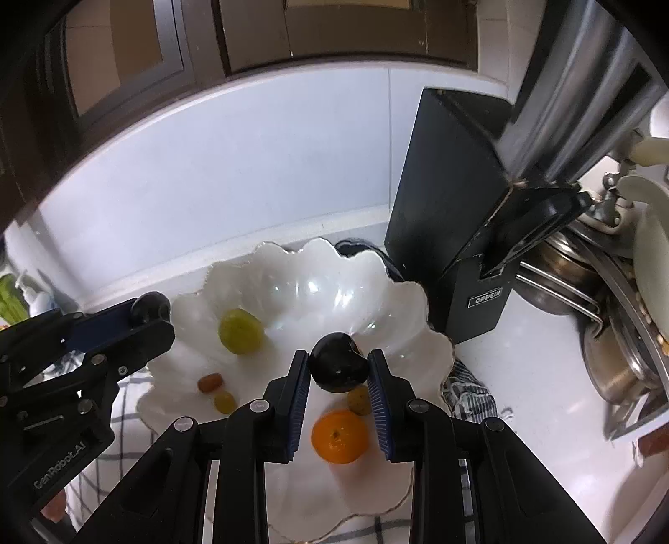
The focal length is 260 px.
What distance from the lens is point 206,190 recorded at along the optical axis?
0.258 metres

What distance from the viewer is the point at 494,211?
0.119m

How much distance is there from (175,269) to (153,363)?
156 millimetres

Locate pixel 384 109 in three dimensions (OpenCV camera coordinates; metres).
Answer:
(0.051, -0.200, 0.236)

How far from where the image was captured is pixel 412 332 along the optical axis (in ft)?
0.723

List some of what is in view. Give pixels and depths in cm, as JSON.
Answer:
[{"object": "white bowl", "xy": [402, 301], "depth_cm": 23.5}, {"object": "orange", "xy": [339, 435], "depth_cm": 17.2}]

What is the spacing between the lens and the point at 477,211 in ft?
0.437

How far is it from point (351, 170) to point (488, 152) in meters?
0.204

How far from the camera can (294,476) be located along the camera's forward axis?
0.176 m

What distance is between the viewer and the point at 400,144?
0.899 feet

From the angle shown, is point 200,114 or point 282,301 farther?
point 282,301

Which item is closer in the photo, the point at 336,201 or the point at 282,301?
the point at 282,301

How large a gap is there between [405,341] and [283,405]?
0.539 ft

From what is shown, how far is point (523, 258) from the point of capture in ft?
0.770

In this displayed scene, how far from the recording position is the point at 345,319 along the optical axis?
0.273m

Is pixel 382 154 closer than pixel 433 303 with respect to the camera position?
No

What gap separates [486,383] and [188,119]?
0.411 meters

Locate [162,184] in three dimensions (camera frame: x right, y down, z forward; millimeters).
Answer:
(-204, -120, 230)
